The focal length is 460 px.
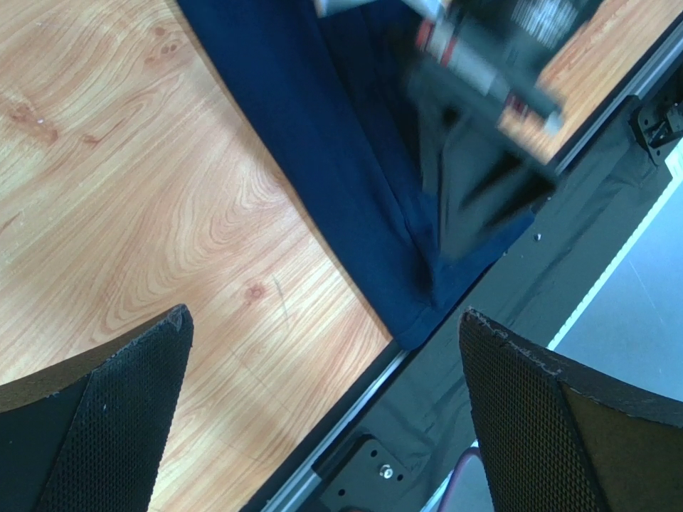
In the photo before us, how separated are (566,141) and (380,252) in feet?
0.76

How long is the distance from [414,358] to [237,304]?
16.5 centimetres

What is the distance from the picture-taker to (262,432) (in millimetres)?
343

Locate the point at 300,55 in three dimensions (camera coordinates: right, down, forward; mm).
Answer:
(-28, -138, 317)

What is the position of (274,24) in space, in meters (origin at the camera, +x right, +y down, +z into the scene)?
(-0.045, -0.154, 0.306)

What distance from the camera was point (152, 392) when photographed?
0.374 feet

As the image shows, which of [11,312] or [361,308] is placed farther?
[361,308]

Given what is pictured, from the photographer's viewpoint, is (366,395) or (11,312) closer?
(11,312)

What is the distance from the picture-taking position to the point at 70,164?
0.26 m

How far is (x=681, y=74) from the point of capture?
0.50 meters

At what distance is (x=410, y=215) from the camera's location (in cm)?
37.0

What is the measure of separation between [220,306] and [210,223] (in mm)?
57

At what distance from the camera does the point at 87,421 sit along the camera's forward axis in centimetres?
8.3

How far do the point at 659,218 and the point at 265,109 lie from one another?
46.7 centimetres

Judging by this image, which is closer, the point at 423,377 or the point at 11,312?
the point at 11,312

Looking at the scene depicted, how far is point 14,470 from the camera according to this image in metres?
0.06

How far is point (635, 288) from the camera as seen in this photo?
526mm
